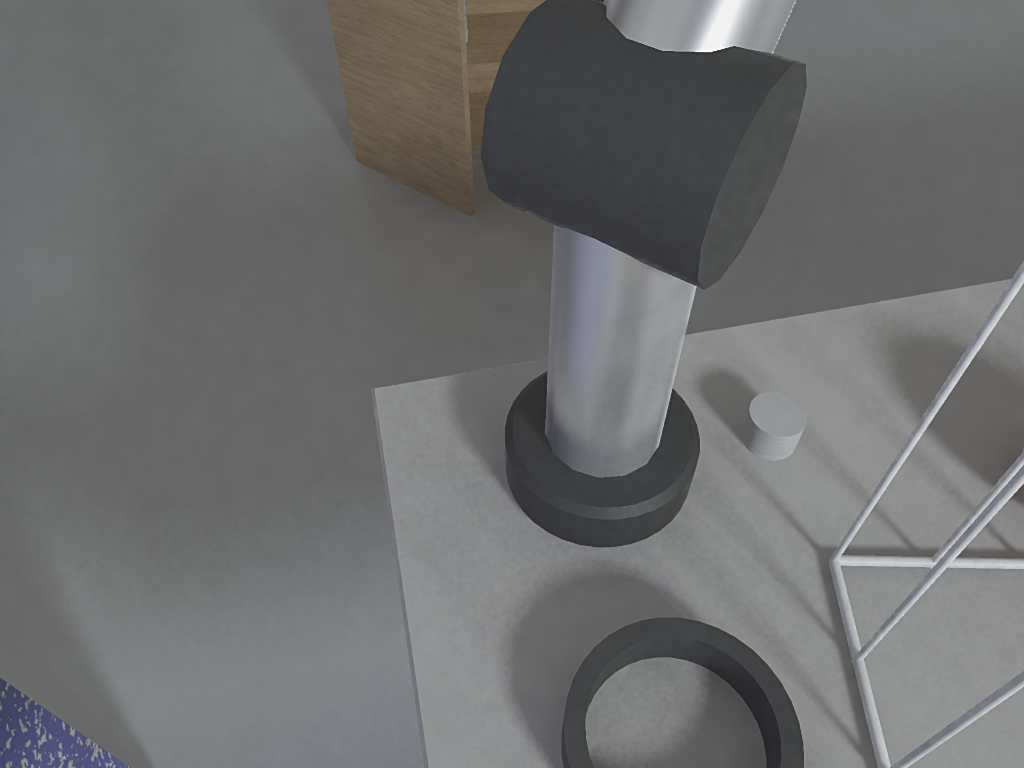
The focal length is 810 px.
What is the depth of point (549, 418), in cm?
37.6
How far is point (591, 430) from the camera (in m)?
0.352
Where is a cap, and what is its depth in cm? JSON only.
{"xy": [773, 425], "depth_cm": 41.2}
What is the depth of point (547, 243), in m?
1.578
